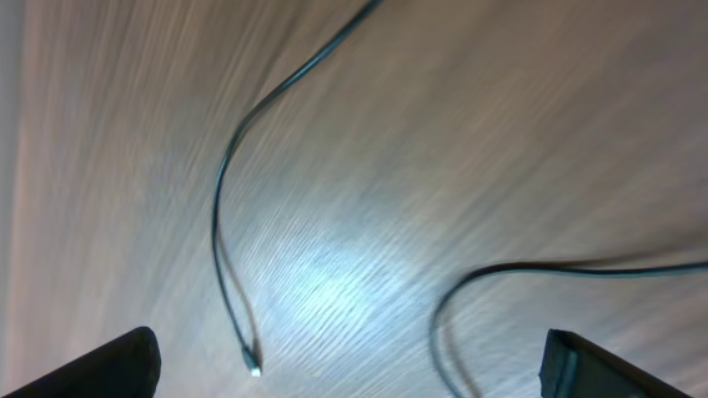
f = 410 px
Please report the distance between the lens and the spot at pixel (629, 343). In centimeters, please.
Depth: 18.3 centimeters.
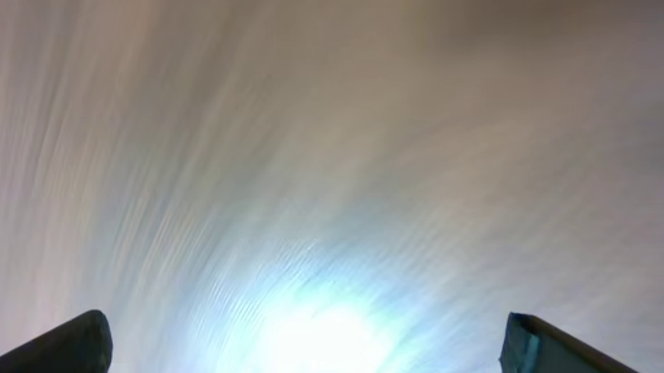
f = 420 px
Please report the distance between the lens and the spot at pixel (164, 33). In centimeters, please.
Depth: 21.7 centimeters.
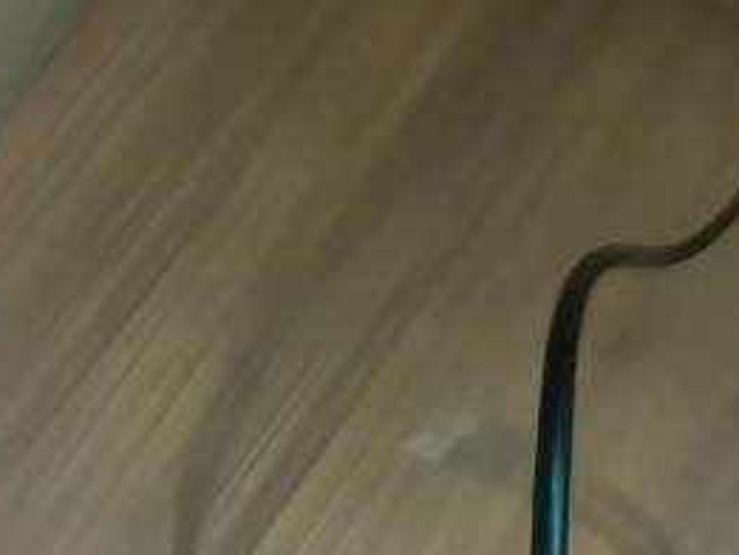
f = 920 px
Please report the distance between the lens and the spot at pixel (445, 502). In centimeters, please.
Depth: 38.0 centimeters.
